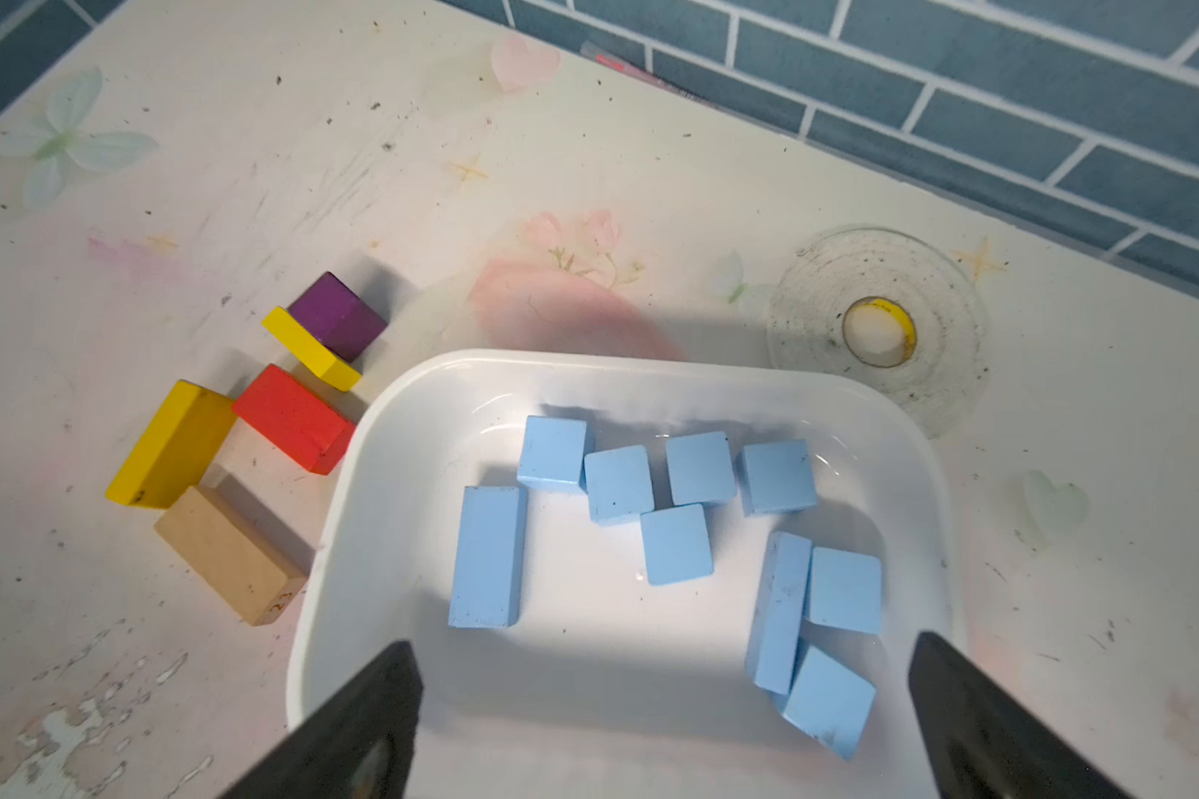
(1) Camera distance of the yellow rectangular brick at (191,423)?
Solution: 25.4cm.
(2) Set the gripper width for the blue cube at (495,506): how wide is it?
Solution: 3.1cm.
